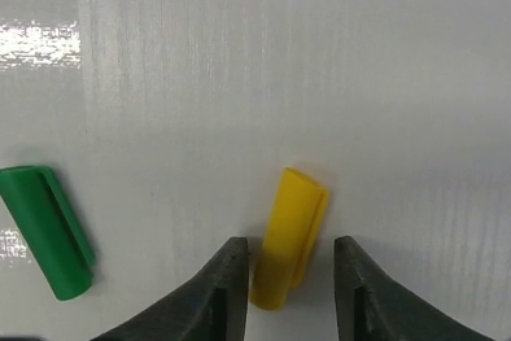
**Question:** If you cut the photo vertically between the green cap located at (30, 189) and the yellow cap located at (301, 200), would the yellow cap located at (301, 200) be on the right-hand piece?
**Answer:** Yes

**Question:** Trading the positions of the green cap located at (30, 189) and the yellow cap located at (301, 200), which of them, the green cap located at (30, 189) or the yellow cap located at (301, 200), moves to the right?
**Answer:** The green cap

